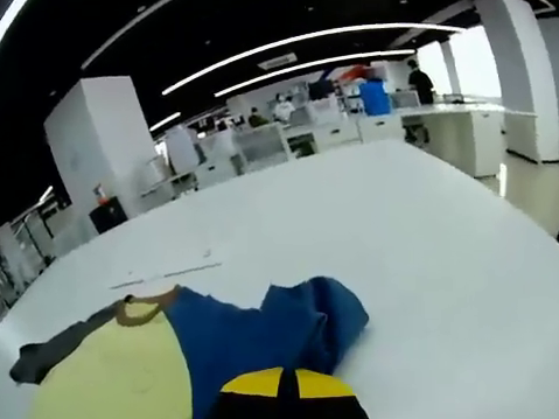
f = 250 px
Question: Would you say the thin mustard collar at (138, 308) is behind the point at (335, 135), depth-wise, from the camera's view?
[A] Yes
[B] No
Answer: [B]

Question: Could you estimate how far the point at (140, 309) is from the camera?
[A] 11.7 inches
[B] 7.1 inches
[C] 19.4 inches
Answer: [A]

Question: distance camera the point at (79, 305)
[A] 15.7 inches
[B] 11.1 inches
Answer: [A]

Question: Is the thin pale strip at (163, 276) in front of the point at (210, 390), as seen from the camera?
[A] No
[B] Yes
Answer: [A]

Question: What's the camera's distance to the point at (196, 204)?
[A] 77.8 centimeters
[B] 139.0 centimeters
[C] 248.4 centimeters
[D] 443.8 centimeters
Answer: [A]

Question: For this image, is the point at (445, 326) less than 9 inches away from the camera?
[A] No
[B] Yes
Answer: [B]

